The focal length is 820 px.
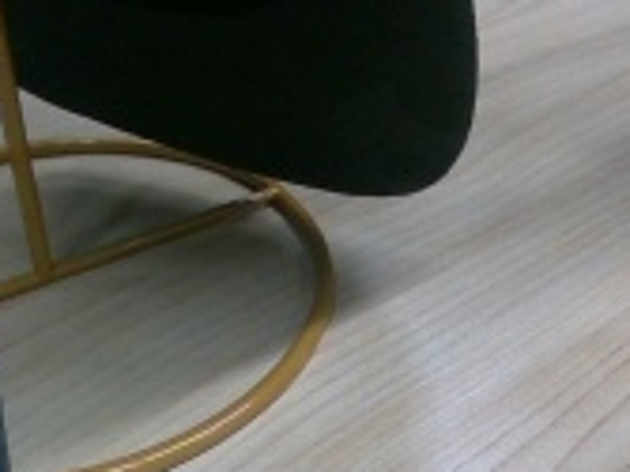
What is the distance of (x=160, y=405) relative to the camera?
0.19 m

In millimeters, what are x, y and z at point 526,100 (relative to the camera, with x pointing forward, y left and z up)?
(340, -86, 55)

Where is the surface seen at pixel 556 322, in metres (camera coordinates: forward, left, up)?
(0.221, -0.066, -0.024)

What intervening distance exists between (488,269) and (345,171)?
63mm

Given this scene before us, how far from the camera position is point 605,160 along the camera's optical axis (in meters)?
0.30

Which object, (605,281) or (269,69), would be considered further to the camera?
(605,281)

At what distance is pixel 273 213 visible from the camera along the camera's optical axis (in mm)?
264

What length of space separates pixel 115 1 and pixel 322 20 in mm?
50

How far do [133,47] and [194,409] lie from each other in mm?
85

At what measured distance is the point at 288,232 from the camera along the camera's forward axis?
0.835 feet

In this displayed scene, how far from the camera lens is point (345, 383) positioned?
0.20 meters

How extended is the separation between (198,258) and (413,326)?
0.07m

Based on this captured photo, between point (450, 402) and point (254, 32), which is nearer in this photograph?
point (254, 32)

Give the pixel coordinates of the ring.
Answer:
(296, 364)

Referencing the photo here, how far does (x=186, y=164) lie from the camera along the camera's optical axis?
289mm

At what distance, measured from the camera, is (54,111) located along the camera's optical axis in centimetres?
32.5

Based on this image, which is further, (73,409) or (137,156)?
(137,156)

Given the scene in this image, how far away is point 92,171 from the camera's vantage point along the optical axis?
11.23 inches
